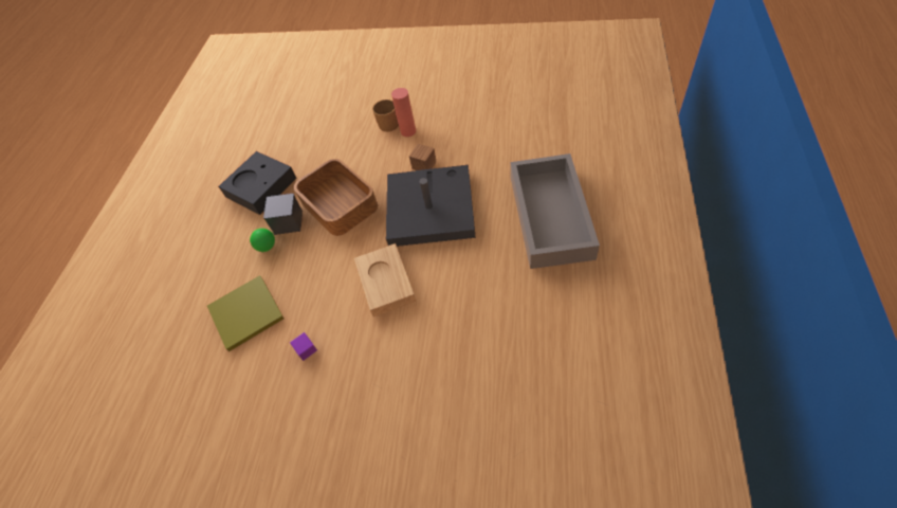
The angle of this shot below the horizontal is 55 deg.
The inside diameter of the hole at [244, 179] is 40 mm.
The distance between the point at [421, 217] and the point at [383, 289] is 125 mm.
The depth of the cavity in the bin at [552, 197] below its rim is 26 mm.
